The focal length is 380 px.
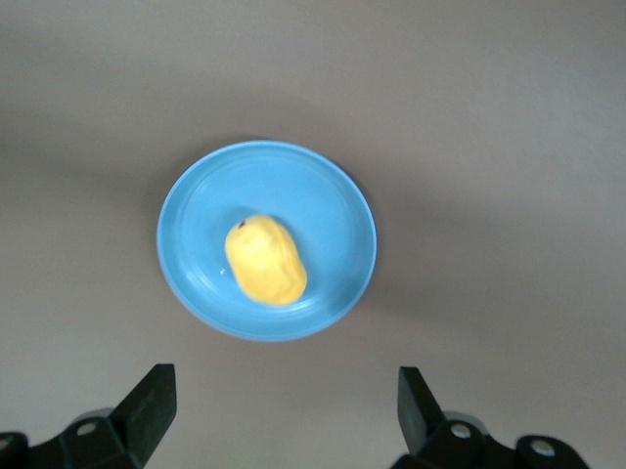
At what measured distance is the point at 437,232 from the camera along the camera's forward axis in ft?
1.194

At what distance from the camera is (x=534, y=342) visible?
413 millimetres

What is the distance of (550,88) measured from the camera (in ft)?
1.046

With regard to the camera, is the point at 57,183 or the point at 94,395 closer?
the point at 57,183

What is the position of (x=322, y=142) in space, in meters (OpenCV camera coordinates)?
(0.006, -0.082, 0.331)

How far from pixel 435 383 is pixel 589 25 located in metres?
0.370

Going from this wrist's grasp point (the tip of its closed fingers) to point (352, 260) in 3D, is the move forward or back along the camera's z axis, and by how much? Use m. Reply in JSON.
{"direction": "forward", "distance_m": 0.194}

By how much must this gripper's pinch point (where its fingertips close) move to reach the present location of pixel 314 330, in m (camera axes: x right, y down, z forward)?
(0.010, 0.034, 0.212)

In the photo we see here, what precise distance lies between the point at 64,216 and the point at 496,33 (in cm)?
40.9

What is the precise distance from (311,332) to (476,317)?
177mm

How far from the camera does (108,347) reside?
403 mm

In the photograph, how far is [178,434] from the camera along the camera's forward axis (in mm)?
451

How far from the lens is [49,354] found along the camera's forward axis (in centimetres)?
40.5

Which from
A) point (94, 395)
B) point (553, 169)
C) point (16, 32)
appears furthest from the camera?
point (94, 395)

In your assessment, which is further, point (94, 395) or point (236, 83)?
point (94, 395)

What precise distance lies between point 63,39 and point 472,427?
374mm

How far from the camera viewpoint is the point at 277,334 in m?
0.379

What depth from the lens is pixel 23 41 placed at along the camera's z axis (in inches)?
11.66

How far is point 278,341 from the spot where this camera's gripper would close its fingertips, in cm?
22.2

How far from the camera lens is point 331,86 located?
1.031 feet

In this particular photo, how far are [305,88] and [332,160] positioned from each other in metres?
0.065

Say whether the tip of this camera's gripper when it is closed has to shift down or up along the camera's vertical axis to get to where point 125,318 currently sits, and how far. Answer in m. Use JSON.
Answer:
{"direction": "down", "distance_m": 0.026}

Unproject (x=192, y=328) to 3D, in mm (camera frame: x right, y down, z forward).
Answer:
(-130, 98, 397)

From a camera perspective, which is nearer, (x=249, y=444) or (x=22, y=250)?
(x=22, y=250)

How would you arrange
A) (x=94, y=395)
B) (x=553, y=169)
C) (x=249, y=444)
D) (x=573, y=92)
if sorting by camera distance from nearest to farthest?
(x=573, y=92) < (x=553, y=169) < (x=94, y=395) < (x=249, y=444)

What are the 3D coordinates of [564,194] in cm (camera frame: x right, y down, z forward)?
(23.5, -3.9, 35.4)

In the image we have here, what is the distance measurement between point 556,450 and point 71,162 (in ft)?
1.254
